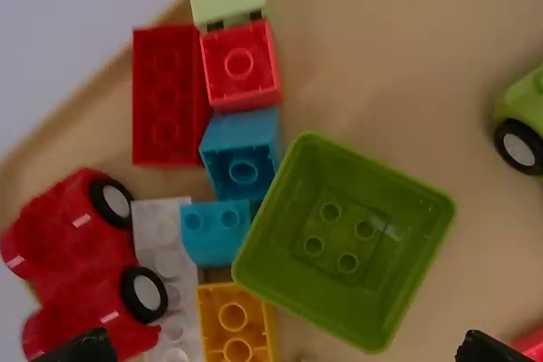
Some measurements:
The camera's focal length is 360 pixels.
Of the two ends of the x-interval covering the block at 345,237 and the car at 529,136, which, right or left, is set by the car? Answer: right
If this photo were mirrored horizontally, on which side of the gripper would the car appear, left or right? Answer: left
